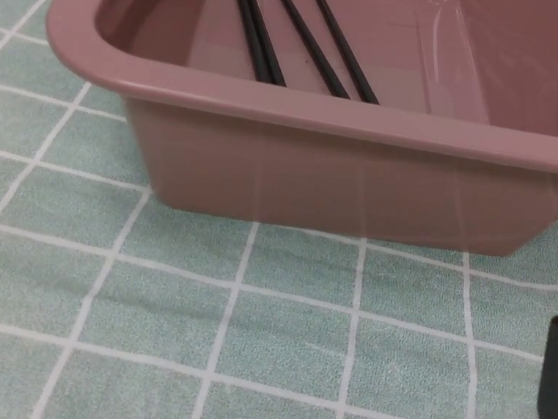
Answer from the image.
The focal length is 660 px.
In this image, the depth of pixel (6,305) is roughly 23.5 centimetres.
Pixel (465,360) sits 24.8 centimetres from the camera.
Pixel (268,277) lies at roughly 26.0 centimetres from the camera.
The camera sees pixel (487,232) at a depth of 26.5 centimetres.
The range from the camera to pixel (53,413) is 21.4 centimetres.
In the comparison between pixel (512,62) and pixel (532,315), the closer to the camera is pixel (532,315).
